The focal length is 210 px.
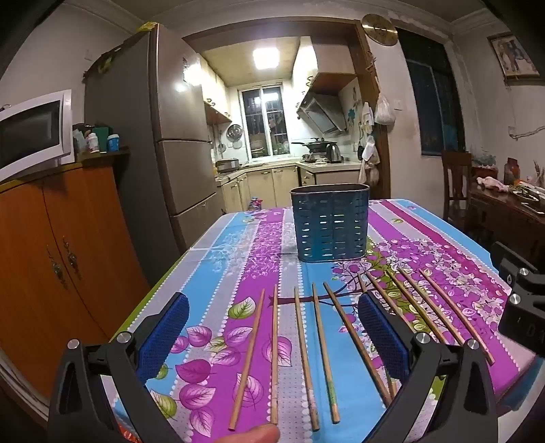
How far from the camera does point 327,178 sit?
173.7 cm

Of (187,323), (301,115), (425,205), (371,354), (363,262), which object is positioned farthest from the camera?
(301,115)

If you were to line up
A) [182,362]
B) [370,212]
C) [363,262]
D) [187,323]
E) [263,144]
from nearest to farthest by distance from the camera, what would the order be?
[182,362], [187,323], [363,262], [370,212], [263,144]

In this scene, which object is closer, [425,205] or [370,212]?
[370,212]

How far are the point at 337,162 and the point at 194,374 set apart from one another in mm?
2212

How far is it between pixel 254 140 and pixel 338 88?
1.916m

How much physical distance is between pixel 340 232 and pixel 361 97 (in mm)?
1723

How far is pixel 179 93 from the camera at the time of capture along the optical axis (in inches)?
33.71

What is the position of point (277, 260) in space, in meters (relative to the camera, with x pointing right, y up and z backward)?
(0.012, -0.060, -0.449)

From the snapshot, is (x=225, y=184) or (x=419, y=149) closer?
(x=419, y=149)

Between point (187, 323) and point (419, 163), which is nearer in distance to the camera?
point (187, 323)

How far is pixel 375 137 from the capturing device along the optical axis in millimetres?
1413

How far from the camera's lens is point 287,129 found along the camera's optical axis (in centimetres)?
339.5

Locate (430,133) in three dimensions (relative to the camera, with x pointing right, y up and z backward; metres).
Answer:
(1.450, 0.900, -1.340)

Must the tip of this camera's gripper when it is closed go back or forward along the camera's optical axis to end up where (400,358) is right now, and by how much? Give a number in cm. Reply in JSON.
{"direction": "back", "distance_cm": 7.2}

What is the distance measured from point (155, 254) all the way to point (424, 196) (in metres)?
2.072

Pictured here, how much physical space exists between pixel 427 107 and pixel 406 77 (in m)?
0.361

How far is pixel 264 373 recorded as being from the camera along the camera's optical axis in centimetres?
20.2

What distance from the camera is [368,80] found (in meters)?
1.234

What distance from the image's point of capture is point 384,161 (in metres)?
1.430

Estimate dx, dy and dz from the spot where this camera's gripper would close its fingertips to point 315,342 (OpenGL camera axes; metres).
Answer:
(0.056, -0.105, -0.106)

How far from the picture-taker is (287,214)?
0.735 metres

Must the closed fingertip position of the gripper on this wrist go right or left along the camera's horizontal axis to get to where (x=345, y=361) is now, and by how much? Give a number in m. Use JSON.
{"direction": "right", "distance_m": 0.087}

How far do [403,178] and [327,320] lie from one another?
1.636m

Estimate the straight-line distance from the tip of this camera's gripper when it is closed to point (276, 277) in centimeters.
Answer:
26.3

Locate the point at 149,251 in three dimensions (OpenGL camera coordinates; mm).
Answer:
(-639, -104, -964)

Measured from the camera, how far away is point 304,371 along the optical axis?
19.7 centimetres
